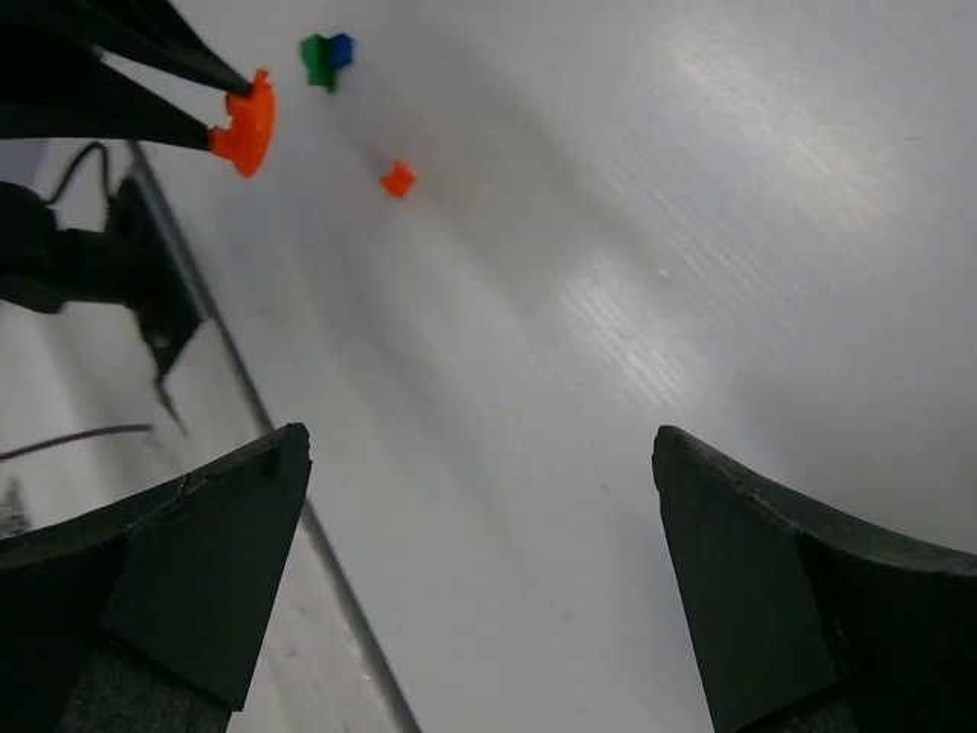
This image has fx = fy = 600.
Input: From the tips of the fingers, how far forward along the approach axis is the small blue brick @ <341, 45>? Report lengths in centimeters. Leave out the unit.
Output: 31.5
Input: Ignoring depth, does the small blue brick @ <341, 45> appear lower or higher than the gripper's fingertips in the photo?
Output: higher
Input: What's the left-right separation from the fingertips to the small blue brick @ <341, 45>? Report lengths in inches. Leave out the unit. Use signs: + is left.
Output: +3.9
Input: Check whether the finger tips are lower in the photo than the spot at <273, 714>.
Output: no
